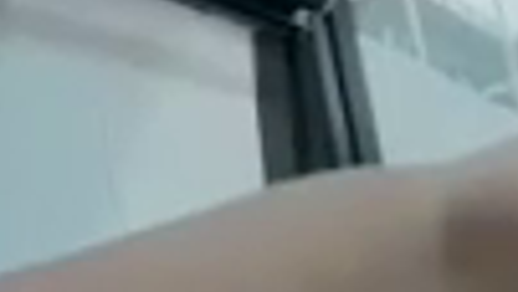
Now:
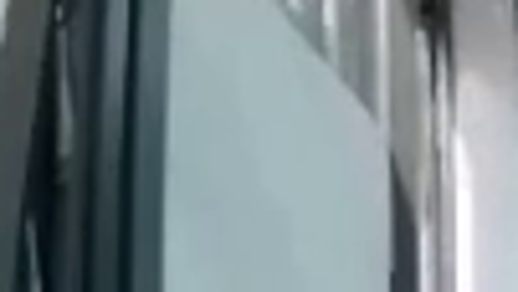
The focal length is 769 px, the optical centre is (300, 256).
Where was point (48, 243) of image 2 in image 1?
out of view
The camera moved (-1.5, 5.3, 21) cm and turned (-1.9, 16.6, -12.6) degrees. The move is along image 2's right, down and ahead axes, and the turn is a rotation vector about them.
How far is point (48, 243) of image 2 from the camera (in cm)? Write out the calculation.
In image 1: out of view, so can't triangulate
Depth ≈ 57.4 cm
